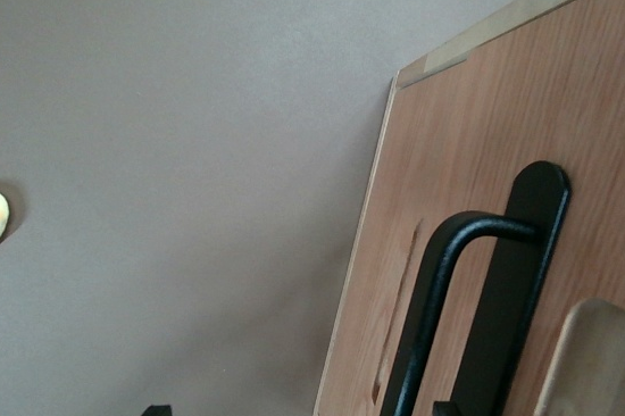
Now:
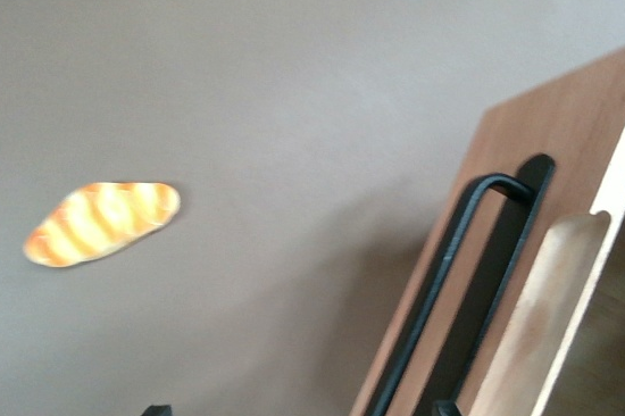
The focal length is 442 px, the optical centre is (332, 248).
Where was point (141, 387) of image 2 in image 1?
[46, 409]
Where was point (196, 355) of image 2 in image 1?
[95, 366]
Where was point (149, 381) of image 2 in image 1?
[53, 402]
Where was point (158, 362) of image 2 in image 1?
[55, 381]
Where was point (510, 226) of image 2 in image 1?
moved
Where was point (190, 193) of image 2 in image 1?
[24, 190]
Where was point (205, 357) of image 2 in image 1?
[106, 366]
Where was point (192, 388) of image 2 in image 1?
[103, 399]
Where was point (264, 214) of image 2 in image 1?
[122, 194]
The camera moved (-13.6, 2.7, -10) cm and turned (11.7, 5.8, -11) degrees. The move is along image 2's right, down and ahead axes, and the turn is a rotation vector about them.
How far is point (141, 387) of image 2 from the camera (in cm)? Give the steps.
In image 1: (46, 409)
Lens distortion: small
Without the rotation = (46, 409) rotated by (-11.7, -5.8, 11) degrees = (-95, 464)
Shift in x = -95 - 141 = -236 px
Pixels from centre = -95 - 332 = -427 px
Depth = (focal length * move right - pixels from centre * move ahead) / shift = (442 * (-13.6) - (-427) * (-10)) / (-236) = (-6011.2 - 4270) / (-236) = -10281.2 / (-236) = 43.6 cm
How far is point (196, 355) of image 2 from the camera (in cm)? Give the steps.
In image 1: (95, 366)
Lens distortion: small
Without the rotation = (95, 366) rotated by (-11.7, -5.8, 11) degrees = (-17, 420)
Shift in x = -17 - 196 = -213 px
Pixels from centre = -17 - 332 = -349 px
Depth = (focal length * move right - pixels from centre * move ahead) / shift = (442 * (-13.6) - (-349) * (-10)) / (-213) = (-6011.2 - 3490) / (-213) = -9501.2 / (-213) = 44.6 cm
